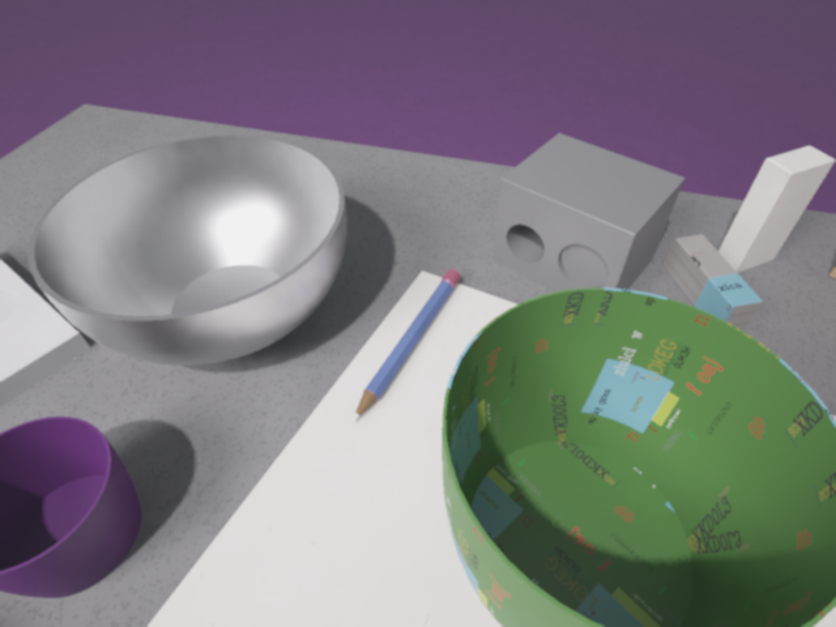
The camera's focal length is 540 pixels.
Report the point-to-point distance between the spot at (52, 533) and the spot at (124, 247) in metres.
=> approximately 0.153 m
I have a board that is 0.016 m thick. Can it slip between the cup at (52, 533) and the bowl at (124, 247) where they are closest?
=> yes
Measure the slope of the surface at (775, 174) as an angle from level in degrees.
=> approximately 89 degrees
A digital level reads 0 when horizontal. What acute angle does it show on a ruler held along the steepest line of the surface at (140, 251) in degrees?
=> approximately 51 degrees
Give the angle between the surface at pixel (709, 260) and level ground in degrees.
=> approximately 0 degrees
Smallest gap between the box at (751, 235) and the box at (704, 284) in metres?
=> approximately 0.017 m
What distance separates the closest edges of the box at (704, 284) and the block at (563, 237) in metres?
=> approximately 0.007 m
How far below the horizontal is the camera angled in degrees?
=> approximately 47 degrees
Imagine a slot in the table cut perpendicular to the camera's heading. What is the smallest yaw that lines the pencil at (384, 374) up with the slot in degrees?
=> approximately 62 degrees
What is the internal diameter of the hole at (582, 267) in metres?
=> approximately 0.030 m
